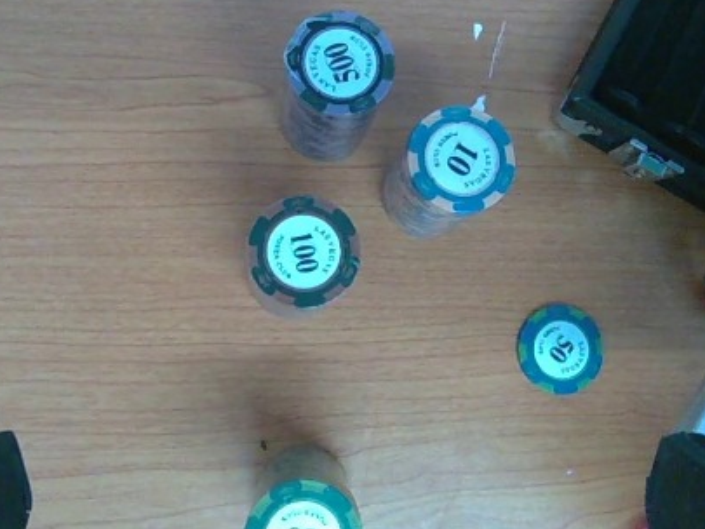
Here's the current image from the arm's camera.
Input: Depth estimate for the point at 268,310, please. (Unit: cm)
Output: 29.6 centimeters
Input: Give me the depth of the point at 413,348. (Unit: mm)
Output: 306 millimeters
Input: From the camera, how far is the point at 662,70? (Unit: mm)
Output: 311 millimeters
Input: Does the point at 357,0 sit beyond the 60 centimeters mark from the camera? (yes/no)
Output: no
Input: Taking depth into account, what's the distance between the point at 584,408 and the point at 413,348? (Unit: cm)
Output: 8.3 centimeters
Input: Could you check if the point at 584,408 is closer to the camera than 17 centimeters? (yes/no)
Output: no
